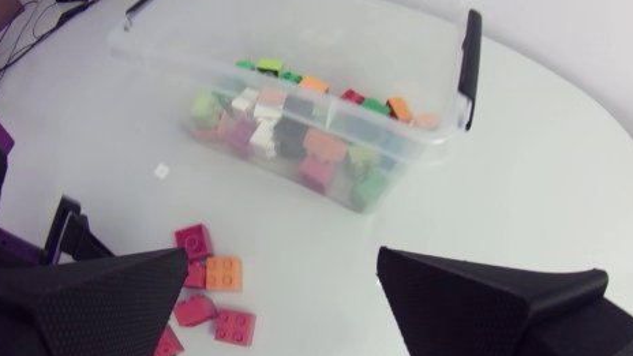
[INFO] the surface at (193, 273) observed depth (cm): 25.9
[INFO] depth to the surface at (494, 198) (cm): 32.4
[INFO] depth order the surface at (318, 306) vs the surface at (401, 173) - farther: surface at (318, 306)
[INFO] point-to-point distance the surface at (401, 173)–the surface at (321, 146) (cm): 6.0
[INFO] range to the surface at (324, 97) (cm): 15.9
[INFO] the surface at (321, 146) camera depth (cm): 22.3
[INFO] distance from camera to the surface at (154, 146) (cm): 35.9
